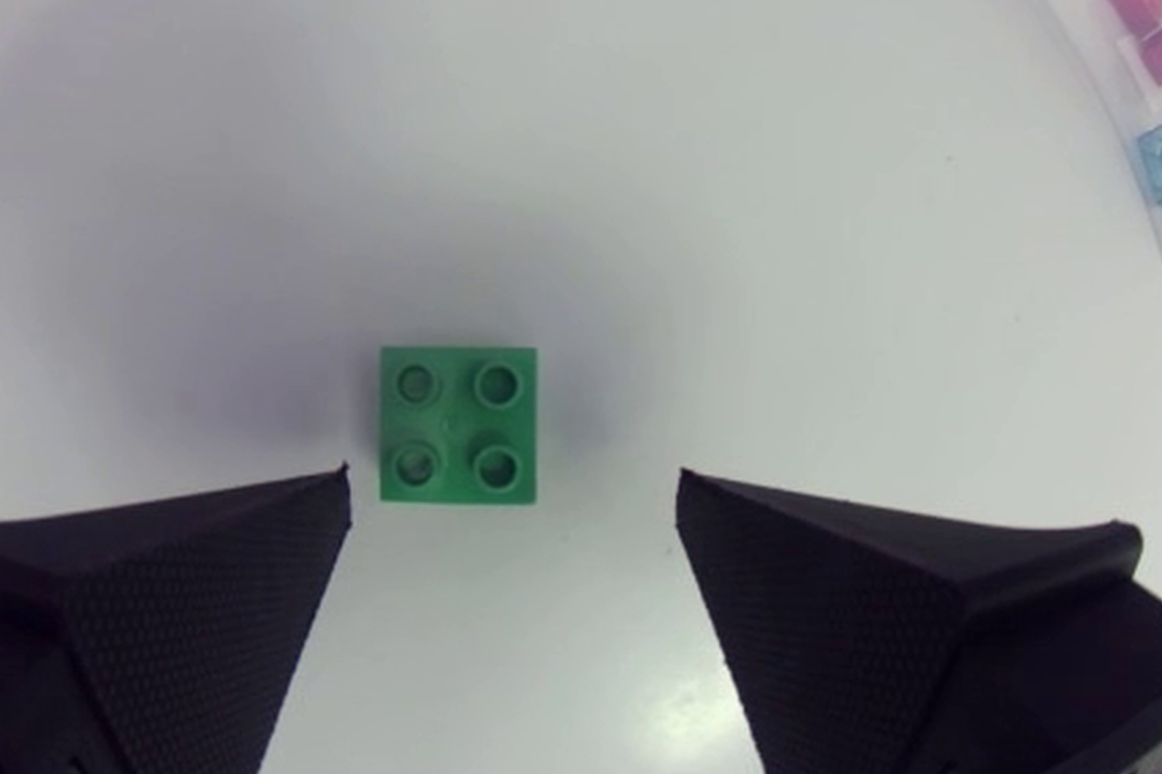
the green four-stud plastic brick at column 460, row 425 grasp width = 0.031 metres
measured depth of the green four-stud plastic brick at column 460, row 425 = 0.121 metres
